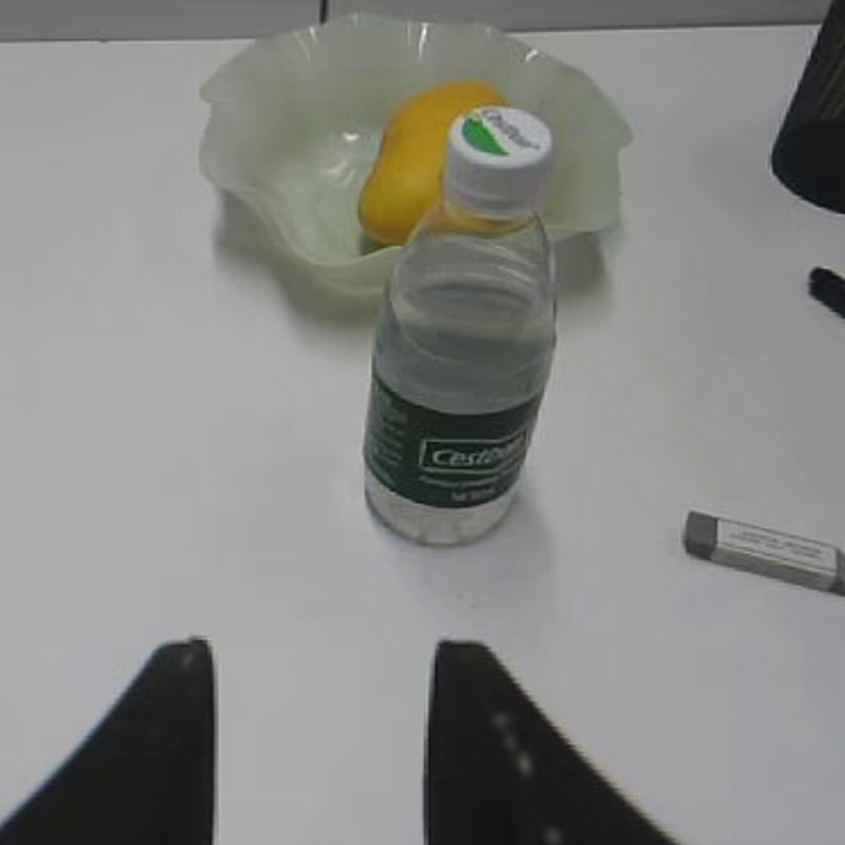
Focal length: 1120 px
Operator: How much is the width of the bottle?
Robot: 6.0 cm
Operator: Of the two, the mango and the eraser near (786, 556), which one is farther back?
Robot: the mango
